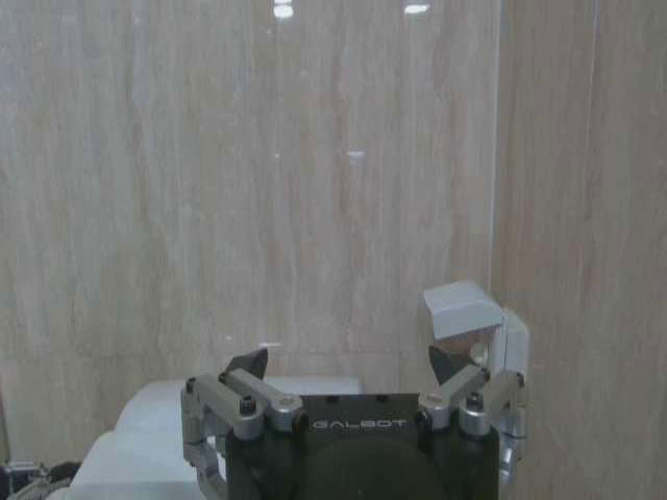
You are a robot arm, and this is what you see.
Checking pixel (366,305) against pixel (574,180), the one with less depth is pixel (574,180).
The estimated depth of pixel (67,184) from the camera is 690 millimetres.
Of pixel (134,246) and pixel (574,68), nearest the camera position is pixel (574,68).
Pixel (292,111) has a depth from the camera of 663 millimetres.
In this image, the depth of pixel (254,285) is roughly 707 millimetres.
